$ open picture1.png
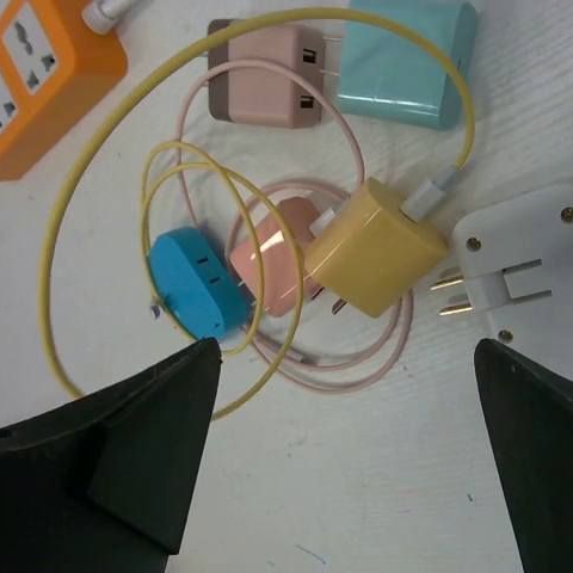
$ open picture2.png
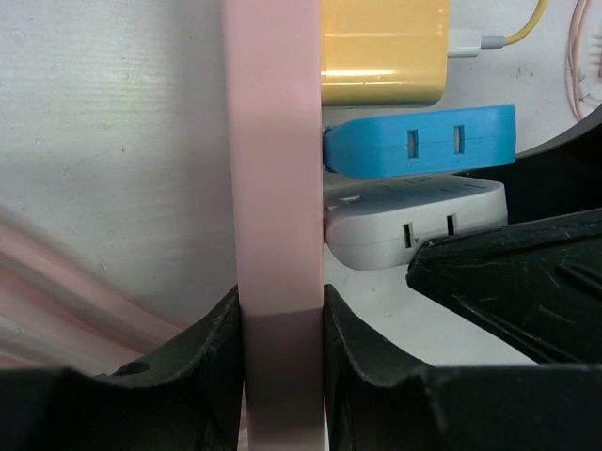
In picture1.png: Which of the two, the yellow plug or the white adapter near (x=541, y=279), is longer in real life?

the white adapter

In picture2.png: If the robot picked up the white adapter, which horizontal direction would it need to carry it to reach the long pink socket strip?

left

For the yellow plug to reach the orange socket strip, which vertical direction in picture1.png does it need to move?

up

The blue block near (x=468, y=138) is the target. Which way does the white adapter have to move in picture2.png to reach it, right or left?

right

